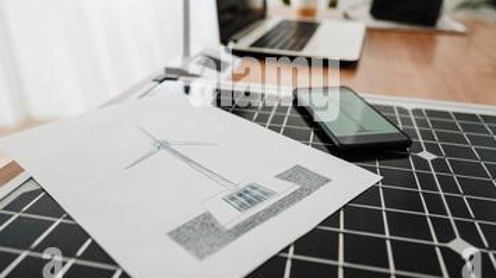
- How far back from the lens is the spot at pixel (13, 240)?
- Approx. 29.8 cm
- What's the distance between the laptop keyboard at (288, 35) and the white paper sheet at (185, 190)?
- Approx. 46.0 cm
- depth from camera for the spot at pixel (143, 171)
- Approx. 36.5 cm
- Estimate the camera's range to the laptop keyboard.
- Approx. 75.6 cm
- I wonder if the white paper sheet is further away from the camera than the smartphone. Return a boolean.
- False
